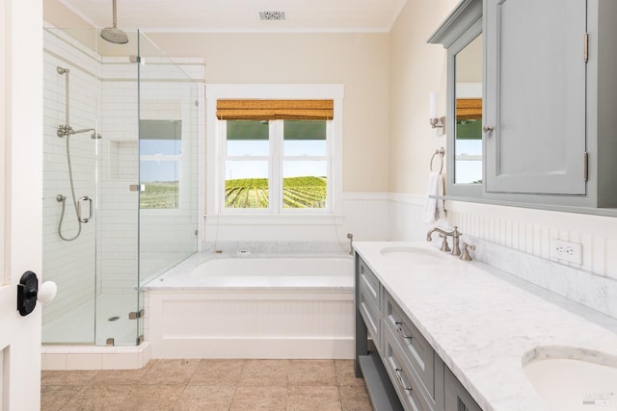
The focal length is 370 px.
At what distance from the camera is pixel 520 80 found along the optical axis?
122cm

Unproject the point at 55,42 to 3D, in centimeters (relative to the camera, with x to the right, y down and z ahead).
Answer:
(-178, -114, 257)

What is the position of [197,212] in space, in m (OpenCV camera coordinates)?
(-1.09, 0.07, 3.59)

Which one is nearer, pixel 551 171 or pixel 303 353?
pixel 551 171

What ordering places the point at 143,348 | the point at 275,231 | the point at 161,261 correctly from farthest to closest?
1. the point at 275,231
2. the point at 161,261
3. the point at 143,348

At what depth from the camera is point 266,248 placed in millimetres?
3609

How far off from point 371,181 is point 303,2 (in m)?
1.71

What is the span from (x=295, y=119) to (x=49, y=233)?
7.39 feet

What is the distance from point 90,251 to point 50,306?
44cm

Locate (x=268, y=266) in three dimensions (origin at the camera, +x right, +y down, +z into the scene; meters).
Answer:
(-0.37, 0.56, 3.37)

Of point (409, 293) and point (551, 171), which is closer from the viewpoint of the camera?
point (551, 171)

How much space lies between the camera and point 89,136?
8.56 feet

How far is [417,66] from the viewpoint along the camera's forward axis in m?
2.76

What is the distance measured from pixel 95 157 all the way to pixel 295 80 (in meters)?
1.91

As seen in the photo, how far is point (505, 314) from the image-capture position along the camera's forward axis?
3.42 ft

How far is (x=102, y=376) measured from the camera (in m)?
2.28

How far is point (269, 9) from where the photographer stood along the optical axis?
3189 millimetres

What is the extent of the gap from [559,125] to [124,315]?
2645 millimetres

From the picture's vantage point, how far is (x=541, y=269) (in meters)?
1.36

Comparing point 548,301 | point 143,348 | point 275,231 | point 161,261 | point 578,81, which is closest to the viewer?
point 578,81

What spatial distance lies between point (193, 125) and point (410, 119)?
1994 mm

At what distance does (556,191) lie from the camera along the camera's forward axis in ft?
3.35

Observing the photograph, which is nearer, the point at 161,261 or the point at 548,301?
the point at 548,301
